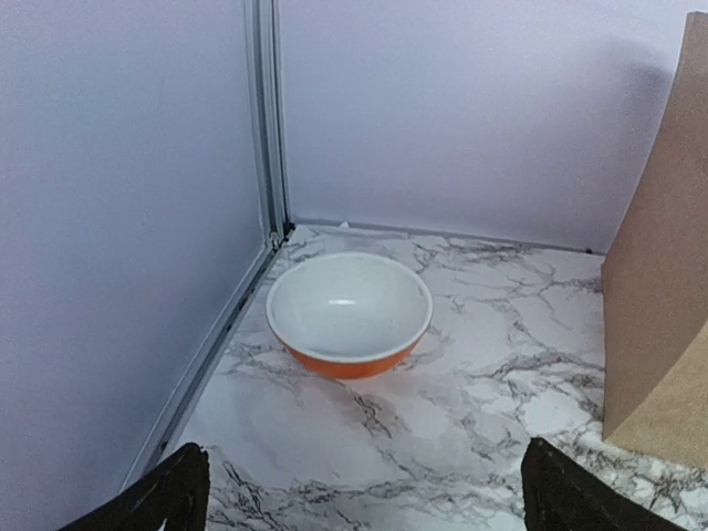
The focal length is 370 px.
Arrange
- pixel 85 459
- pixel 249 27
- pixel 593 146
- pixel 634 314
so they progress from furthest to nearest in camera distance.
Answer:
1. pixel 593 146
2. pixel 249 27
3. pixel 634 314
4. pixel 85 459

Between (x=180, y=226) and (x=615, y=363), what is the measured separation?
1.267 feet

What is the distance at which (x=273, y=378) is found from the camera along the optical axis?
27.2 cm

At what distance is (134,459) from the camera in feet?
0.748

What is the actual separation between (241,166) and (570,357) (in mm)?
395

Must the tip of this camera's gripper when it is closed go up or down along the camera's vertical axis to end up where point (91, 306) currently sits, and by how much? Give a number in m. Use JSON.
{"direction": "up", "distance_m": 0.031}

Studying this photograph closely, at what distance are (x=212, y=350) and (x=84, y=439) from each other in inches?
6.38

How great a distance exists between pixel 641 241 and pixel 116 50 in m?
0.447

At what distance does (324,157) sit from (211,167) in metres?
0.161

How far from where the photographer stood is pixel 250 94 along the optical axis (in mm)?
396

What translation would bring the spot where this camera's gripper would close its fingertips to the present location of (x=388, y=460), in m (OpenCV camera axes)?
(0.017, 0.067, 0.126)

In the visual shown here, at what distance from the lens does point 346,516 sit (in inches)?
7.38

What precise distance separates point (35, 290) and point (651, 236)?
44.2 cm

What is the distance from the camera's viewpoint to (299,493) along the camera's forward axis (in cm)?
19.8

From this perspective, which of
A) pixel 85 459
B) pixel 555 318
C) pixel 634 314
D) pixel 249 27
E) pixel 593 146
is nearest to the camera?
pixel 85 459

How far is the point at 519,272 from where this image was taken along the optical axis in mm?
388

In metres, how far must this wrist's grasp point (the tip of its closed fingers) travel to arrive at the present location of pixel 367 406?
0.166

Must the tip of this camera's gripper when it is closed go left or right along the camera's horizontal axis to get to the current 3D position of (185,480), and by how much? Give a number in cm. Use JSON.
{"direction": "left", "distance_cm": 4.7}

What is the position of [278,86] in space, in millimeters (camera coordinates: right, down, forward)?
(-100, -226, 409)

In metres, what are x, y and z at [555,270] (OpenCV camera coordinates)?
(0.225, -0.003, 0.391)

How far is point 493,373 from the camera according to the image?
0.276 metres

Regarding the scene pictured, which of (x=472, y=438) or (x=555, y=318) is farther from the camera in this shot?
(x=555, y=318)

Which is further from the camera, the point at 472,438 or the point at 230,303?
the point at 230,303

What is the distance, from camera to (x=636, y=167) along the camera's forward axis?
38.1 cm

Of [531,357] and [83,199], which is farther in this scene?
[531,357]

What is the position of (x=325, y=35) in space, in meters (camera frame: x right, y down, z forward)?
(-0.040, -0.273, 0.371)

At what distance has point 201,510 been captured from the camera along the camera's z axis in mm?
85
